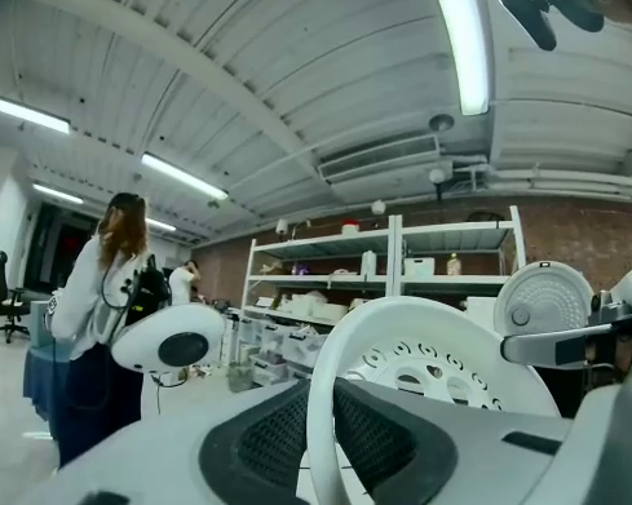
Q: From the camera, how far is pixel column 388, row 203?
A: 2.33 meters
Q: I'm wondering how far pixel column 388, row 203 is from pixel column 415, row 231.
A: 0.88 meters
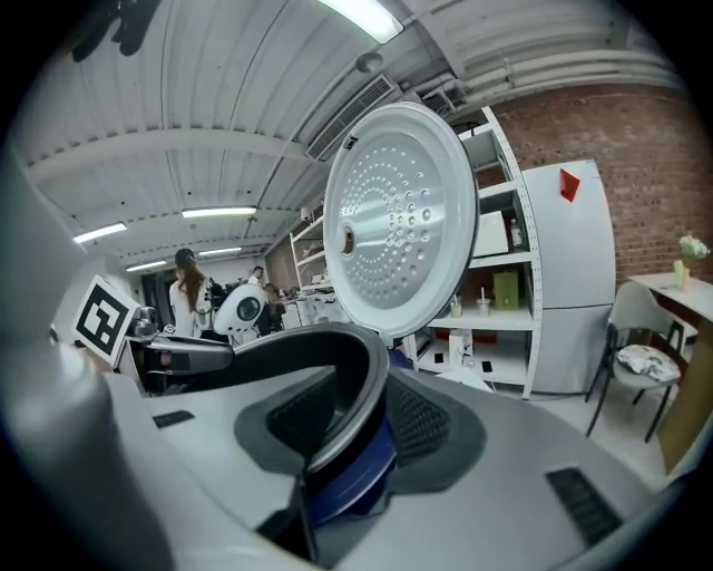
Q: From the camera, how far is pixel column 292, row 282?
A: 4.54 meters
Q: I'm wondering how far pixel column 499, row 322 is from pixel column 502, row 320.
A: 0.04 meters
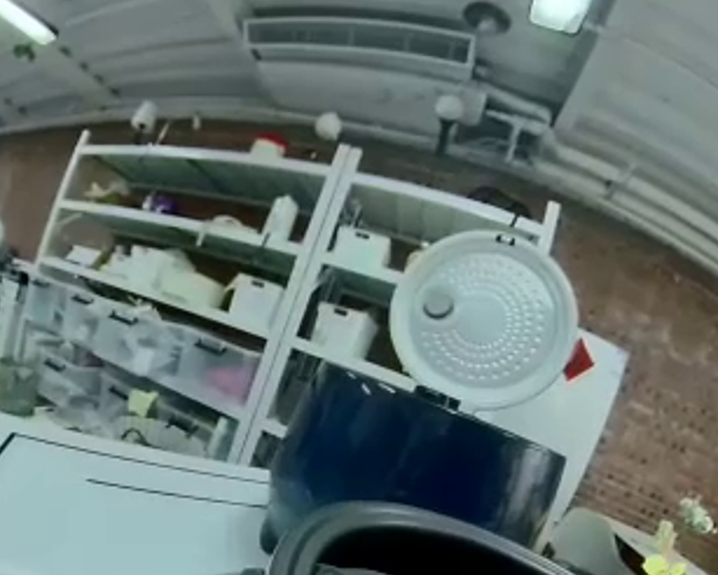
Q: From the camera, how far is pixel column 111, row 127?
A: 2.96 meters
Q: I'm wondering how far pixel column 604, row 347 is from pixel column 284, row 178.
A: 1.77 meters
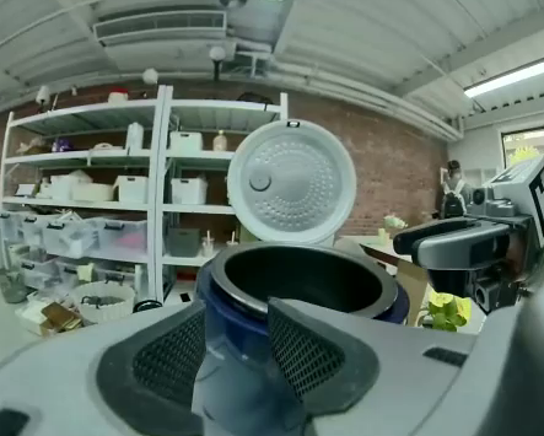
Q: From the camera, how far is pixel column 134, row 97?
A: 1.17 meters
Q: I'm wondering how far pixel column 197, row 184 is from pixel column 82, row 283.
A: 1.32 meters
